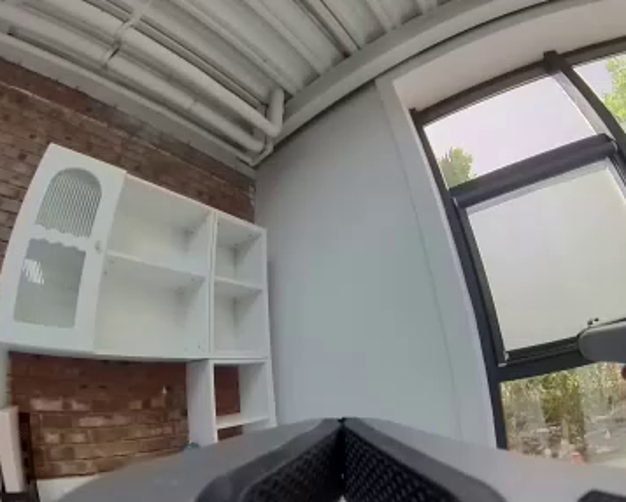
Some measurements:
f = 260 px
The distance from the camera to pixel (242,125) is 1.675 metres.
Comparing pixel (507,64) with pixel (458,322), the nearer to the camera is pixel (458,322).
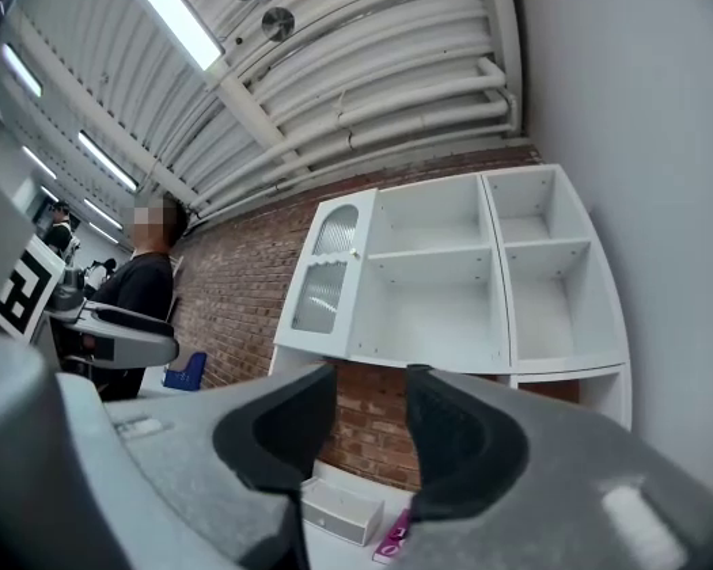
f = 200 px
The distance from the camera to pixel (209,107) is 1.284 metres.
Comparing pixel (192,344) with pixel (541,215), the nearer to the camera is pixel (541,215).
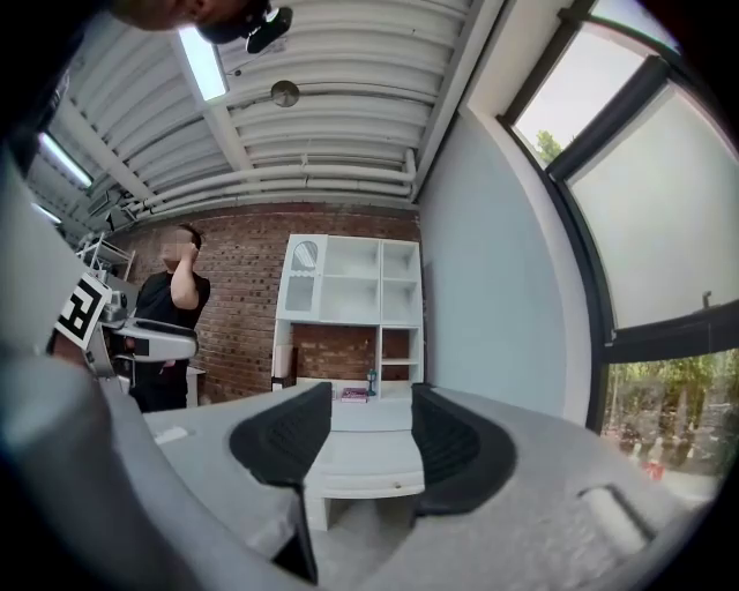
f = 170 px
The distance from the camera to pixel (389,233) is 1.741 metres.
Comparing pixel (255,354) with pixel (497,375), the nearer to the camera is pixel (497,375).
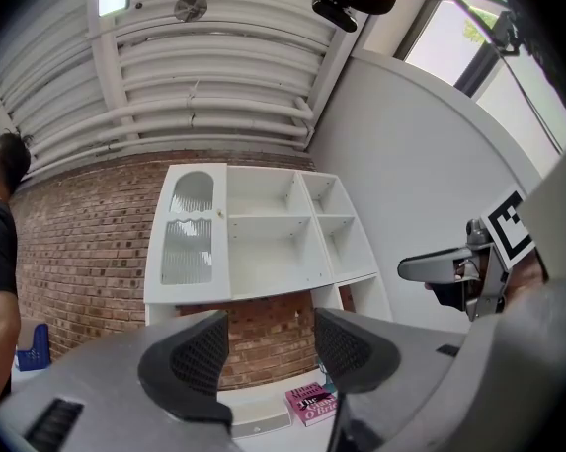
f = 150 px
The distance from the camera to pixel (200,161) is 1.134 metres.
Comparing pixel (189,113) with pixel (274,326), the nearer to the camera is pixel (274,326).
